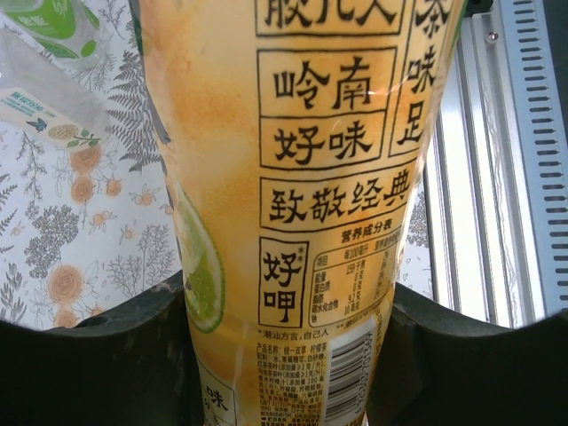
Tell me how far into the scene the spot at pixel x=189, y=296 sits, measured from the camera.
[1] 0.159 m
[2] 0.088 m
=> [2]
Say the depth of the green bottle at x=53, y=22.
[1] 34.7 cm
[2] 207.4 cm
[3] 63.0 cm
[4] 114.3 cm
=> [1]
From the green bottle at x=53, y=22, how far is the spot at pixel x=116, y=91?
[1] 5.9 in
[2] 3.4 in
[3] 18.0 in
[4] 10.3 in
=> [2]
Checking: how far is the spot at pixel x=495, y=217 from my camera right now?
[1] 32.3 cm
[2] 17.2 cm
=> [1]
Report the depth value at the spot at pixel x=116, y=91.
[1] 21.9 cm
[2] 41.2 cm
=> [2]
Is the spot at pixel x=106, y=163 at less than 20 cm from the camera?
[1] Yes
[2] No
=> [2]
